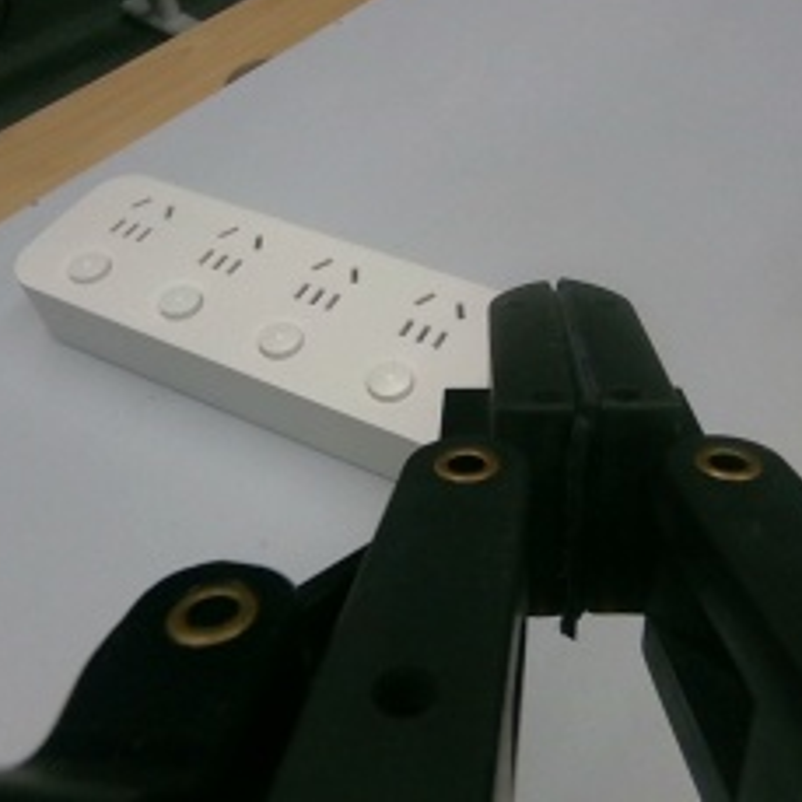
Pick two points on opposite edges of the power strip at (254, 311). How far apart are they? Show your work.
True size ≈ 7.4 cm
Edge pixels: (222, 408), (284, 222)
Size in the image = √((284 - 222)² + (408 - 222)²) = 196 px
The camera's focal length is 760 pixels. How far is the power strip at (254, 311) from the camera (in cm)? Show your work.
Distance from the camera = focal length × true size / size in the image = 760 × 7.4 / 196 = 28.7 cm
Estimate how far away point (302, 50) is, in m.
0.419
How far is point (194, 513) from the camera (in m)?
0.253
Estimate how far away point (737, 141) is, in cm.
36.2
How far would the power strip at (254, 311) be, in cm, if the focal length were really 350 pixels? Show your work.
Distance from the camera = focal length × true size / size in the image = 350 × 7.4 / 196 = 13.2 cm
